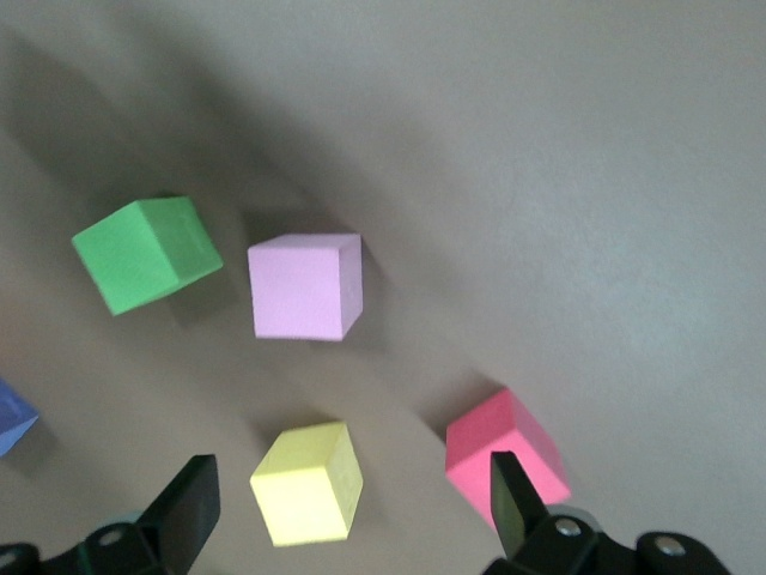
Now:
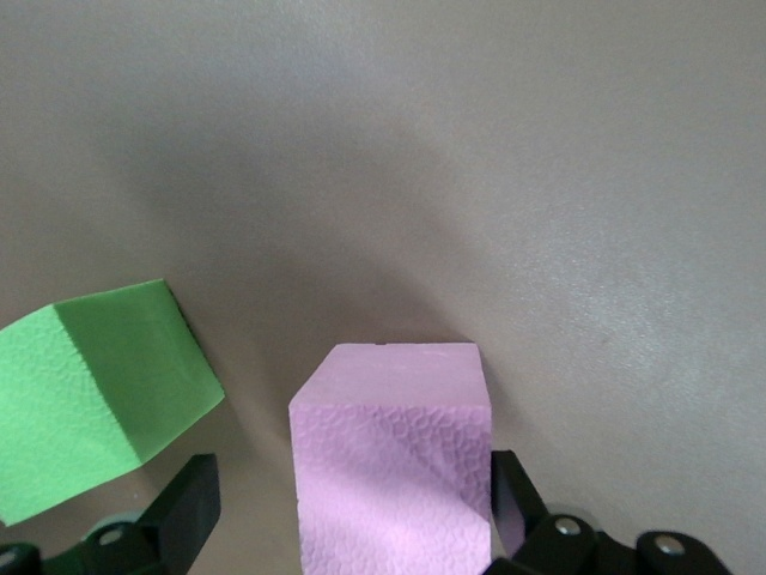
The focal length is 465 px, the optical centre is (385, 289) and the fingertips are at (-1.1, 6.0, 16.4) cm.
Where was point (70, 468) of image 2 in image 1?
[146, 284]
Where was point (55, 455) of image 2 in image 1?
[139, 277]
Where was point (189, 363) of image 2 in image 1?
[203, 244]
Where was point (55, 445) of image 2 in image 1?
[139, 271]
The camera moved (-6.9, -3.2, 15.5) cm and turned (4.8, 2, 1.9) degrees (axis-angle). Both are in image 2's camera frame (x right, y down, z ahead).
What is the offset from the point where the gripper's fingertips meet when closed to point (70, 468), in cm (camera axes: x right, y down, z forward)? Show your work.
Same point in image 1: (146, 284)
Lens distortion: small
Corrected for the turn = (146, 284) rotated by (-4.8, -2, -1.9) degrees = (125, 332)
Shift in y = 332 - 468 = -136 px
Pixels from centre = 332 - 289 = 43 px
Depth = (focal length · move down - pixels from centre · move ahead) / shift = (465 · (-3.2) - 43 · 15.5) / (-136) = (-1488 - 666.5) / (-136) = -2154.5 / (-136) = 15.8 cm
Right of the camera ≈ -10.8 cm
Down from the camera ≈ 6.2 cm
From the fingertips = (right, down, depth) - fingertips = (-10.8, 6.2, 15.8) - (-1.1, 6.0, 16.4) = (-9.7, 0.2, -0.6) cm
Between the fingers? no
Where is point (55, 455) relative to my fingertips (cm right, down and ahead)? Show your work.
Same point in image 1: (139, 277)
Lens distortion: small
Corrected for the turn = (139, 277) rotated by (-4.8, -2, -1.9) degrees = (118, 325)
Shift in y = 325 - 455 = -130 px
Pixels from centre = 325 - 289 = 36 px
Depth = (focal length · move down - pixels from centre · move ahead) / shift = (465 · (-3.2) - 36 · 15.5) / (-130) = (-1488 - 558) / (-130) = -2046 / (-130) = 15.7 cm
Right of the camera ≈ -11.3 cm
Down from the camera ≈ 5.7 cm
From the fingertips = (right, down, depth) - fingertips = (-11.3, 5.7, 15.7) - (-1.1, 6.0, 16.4) = (-10.2, -0.3, -0.7) cm
Between the fingers? no
